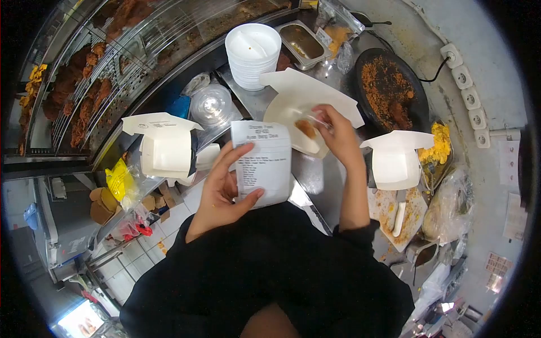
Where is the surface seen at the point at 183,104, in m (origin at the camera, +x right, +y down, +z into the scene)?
(-0.268, -0.201, 0.474)

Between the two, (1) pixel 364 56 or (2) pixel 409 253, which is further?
(2) pixel 409 253

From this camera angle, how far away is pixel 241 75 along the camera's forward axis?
0.399 meters

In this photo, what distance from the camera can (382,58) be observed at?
1.443 ft

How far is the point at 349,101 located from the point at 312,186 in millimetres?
268

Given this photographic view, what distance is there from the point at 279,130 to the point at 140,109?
17.08 inches

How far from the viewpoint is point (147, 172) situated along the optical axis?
0.453 meters

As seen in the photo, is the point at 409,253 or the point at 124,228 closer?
the point at 409,253

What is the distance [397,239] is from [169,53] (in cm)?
101.2

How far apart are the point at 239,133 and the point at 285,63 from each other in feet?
1.404

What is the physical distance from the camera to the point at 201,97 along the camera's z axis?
478mm

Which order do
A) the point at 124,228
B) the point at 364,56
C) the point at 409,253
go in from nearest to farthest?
1. the point at 364,56
2. the point at 409,253
3. the point at 124,228

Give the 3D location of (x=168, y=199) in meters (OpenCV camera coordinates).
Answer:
(-0.678, 0.212, 1.016)

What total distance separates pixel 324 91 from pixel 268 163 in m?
0.226

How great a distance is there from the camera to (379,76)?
45.5cm

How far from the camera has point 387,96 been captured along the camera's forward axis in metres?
0.461

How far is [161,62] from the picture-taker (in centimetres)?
35.6

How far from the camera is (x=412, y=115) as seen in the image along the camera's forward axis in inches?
17.65

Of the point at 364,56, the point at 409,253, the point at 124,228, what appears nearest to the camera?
the point at 364,56

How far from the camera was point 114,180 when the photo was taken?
441 mm

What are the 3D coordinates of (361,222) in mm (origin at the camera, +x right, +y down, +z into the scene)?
(194, 113, 314)

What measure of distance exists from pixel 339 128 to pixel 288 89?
0.588 feet

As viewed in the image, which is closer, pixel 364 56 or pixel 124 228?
pixel 364 56
